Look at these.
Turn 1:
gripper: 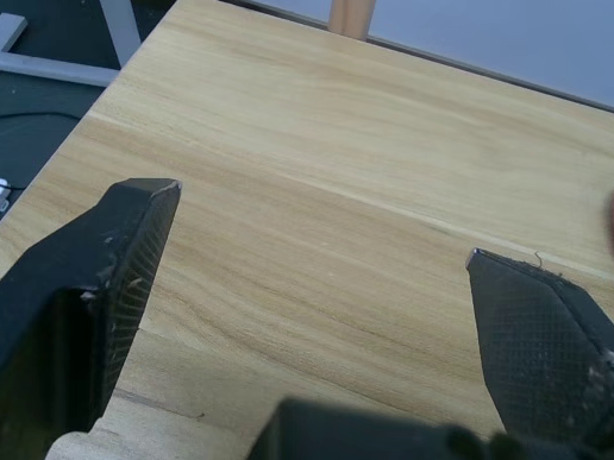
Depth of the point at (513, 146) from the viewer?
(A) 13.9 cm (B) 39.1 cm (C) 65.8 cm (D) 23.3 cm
D

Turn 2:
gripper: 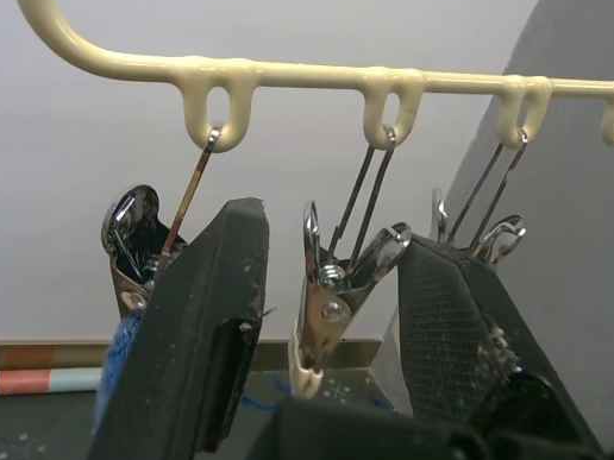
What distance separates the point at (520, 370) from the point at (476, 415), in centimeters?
1.0 cm

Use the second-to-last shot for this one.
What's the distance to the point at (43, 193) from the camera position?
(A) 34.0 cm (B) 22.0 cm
B

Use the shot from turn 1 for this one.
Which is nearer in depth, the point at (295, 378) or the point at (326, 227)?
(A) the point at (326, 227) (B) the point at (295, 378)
B

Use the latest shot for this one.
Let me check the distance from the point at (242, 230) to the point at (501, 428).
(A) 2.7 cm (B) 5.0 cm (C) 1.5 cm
B

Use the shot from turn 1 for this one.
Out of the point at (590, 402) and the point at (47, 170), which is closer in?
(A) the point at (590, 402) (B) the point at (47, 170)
A

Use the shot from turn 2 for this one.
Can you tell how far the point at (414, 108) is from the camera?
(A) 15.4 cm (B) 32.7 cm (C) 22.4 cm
A

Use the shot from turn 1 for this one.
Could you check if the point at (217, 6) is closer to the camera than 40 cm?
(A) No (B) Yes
B

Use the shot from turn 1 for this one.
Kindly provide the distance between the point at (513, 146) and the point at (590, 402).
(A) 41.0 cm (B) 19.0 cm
B

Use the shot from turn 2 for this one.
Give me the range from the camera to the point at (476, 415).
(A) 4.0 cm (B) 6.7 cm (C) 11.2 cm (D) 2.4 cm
B

